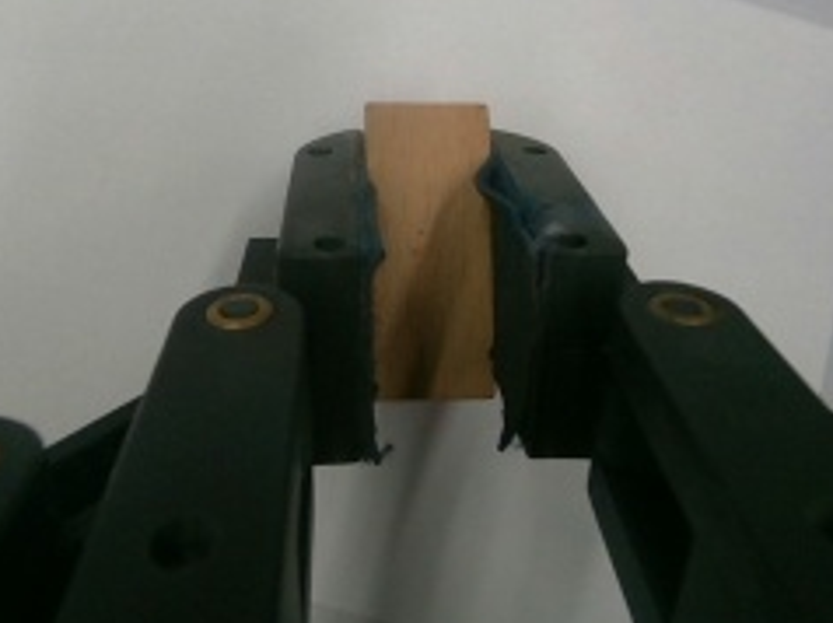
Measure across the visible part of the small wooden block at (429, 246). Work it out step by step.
Actual size ≈ 3.9 cm
Opposite edges: (428, 102), (432, 396)
Size in the image = √((432 − 428)² + (396 − 102)²) = 294 px
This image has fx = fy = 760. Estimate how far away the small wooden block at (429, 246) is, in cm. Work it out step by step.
Distance from the camera = focal length × actual size / size in the image = 760 × 3.9 / 294 = 10.1 cm
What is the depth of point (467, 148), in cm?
10.2
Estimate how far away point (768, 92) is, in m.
0.12
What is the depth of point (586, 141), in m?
0.12
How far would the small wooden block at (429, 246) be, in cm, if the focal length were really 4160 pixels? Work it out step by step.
Distance from the camera = focal length × actual size / size in the image = 4160 × 3.9 / 294 = 55.2 cm
